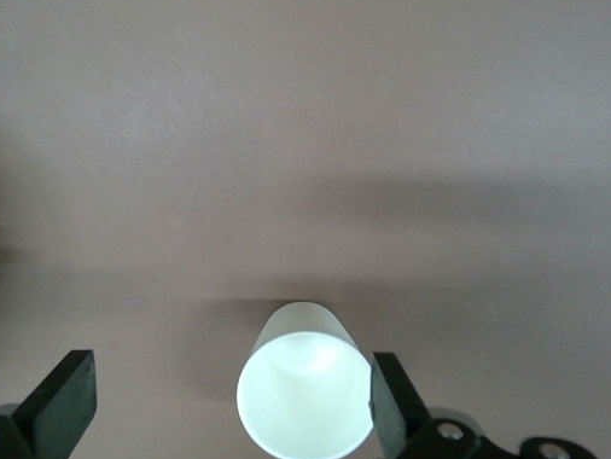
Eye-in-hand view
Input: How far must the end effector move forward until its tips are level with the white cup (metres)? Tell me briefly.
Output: Approx. 0.161 m.
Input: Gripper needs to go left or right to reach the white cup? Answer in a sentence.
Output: The answer is right.
